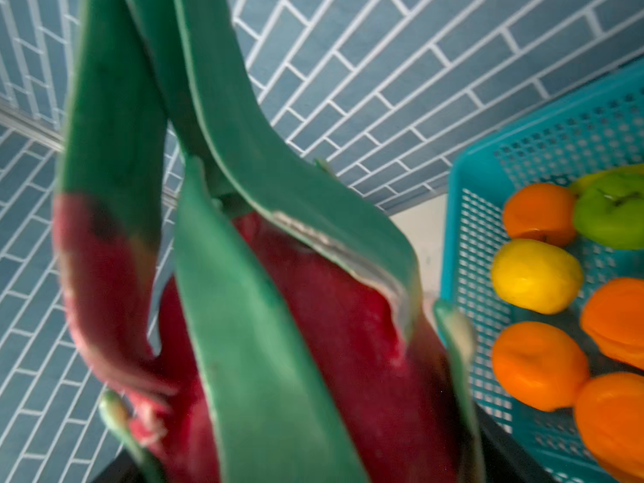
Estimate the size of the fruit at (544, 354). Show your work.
Actual size ≈ 7.5 cm
Edge pixels: (517, 400), (560, 329)
Size in the image = √((560 − 517)² + (400 − 329)²) = 83 px
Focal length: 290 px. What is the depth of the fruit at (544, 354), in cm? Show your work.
Distance from the camera = focal length × actual size ÷ size in the image = 290 × 7.5 ÷ 83 = 26.2 cm
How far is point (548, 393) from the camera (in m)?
0.26
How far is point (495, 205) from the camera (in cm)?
39.8
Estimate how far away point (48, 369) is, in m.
0.61
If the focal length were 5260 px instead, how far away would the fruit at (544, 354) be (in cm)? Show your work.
Distance from the camera = focal length × actual size ÷ size in the image = 5260 × 7.5 ÷ 83 = 475.3 cm
